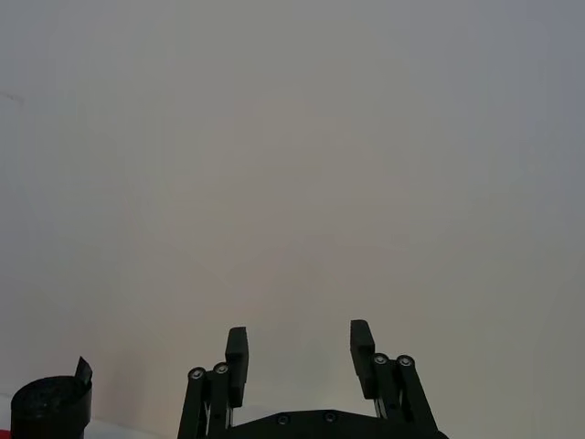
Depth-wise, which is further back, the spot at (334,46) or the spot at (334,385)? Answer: the spot at (334,385)
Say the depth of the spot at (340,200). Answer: 0.317 m
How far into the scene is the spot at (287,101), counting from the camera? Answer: 0.299 m
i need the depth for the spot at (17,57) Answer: 0.316 m
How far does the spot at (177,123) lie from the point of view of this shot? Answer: 0.315 m
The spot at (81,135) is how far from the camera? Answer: 0.329 m
